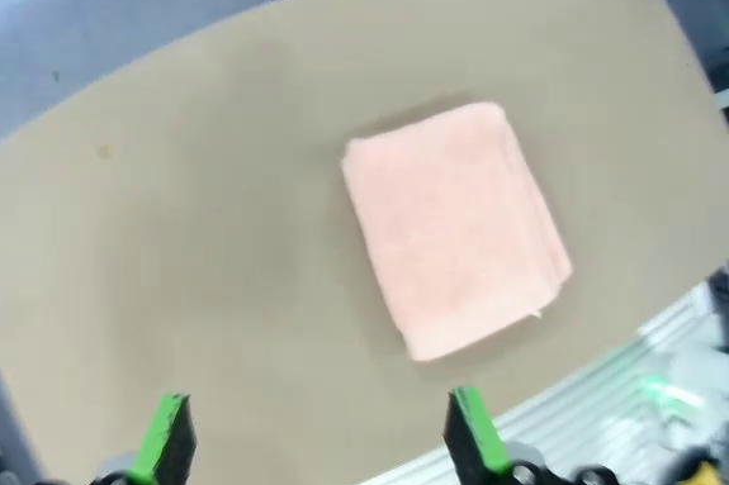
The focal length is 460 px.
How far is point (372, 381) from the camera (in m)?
0.518
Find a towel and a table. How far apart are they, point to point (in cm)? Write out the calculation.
Towel: at (455, 227), depth ≈ 46.7 cm
Table: at (170, 252), depth ≈ 51.0 cm
Difference in the image plane ≈ 31.5 cm
Depth difference = 51.0 - 46.7 = 4.3 cm
Total distance = √(difference in the image plane² + depth difference²) = √(31.5² + 4.3²) = 31.8 cm
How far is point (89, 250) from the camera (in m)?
0.505
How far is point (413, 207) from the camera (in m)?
0.464
